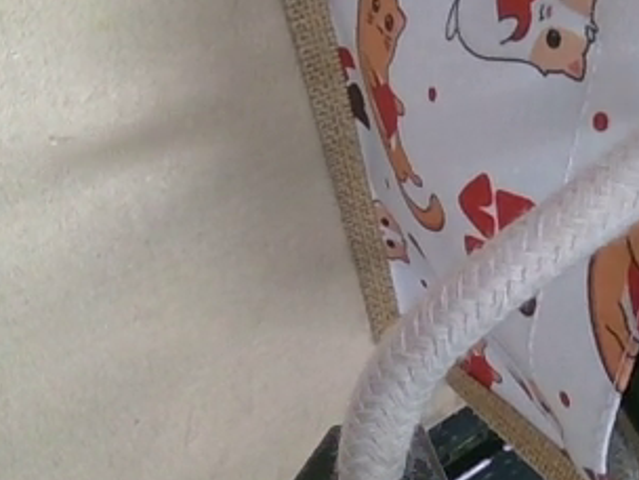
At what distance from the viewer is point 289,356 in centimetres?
30.4

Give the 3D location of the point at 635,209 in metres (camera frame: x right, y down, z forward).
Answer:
(0.036, -0.004, 0.089)

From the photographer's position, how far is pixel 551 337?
167 mm

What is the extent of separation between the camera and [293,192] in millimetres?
277

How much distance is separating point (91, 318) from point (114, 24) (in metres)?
0.088

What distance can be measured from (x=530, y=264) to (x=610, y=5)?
63mm

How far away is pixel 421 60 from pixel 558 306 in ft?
0.221

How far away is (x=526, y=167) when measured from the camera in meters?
0.163

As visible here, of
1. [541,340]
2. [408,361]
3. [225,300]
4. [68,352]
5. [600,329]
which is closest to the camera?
[408,361]

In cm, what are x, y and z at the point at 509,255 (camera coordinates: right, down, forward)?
(2.1, 0.2, 8.9)

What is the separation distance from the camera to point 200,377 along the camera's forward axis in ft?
0.943

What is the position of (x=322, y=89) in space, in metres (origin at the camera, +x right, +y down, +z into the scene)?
(0.002, -0.046, 0.260)

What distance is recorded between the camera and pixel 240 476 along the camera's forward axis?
0.315 meters

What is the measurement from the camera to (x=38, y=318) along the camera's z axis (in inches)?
9.86

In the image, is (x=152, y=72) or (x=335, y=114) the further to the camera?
(x=335, y=114)

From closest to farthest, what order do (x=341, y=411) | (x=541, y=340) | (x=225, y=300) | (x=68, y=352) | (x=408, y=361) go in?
1. (x=408, y=361)
2. (x=541, y=340)
3. (x=68, y=352)
4. (x=225, y=300)
5. (x=341, y=411)

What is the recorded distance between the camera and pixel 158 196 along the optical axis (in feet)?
0.835

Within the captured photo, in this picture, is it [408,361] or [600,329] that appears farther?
[600,329]

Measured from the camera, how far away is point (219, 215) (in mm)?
267

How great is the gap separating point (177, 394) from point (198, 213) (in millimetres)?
66

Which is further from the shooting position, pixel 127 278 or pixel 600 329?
pixel 127 278

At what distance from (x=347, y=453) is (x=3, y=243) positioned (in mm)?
164
